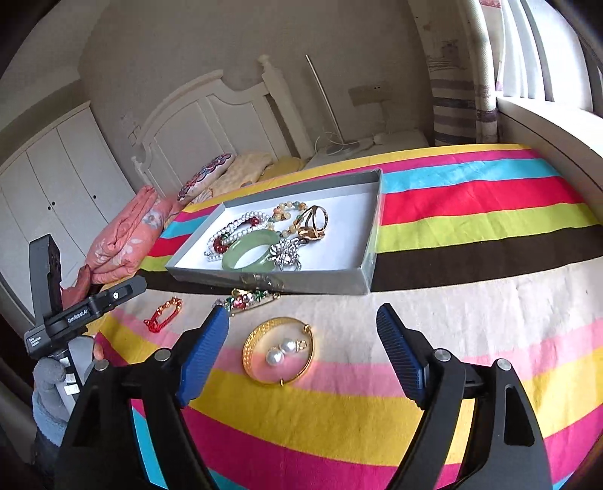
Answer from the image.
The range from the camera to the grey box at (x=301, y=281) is 19 centimetres.
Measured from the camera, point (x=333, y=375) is 14 centimetres away.
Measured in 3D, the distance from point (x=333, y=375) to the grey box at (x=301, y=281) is 8 centimetres.
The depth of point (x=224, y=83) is 97 centimetres.
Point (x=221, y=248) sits 32 centimetres from the camera.
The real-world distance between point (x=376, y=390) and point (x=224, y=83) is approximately 137 centimetres.
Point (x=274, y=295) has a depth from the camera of 22 centimetres.
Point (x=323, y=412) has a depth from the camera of 12 centimetres.
